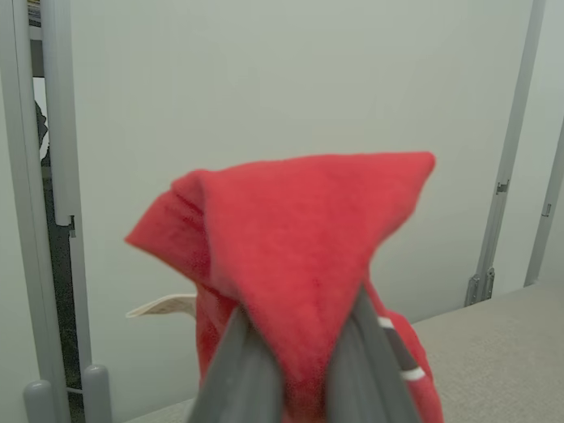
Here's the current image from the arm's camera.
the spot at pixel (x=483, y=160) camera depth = 104.0 cm
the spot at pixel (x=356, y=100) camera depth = 76.2 cm
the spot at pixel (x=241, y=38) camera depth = 61.2 cm
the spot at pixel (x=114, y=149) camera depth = 58.0 cm
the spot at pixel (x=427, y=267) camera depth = 106.8 cm
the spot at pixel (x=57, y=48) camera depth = 51.0 cm
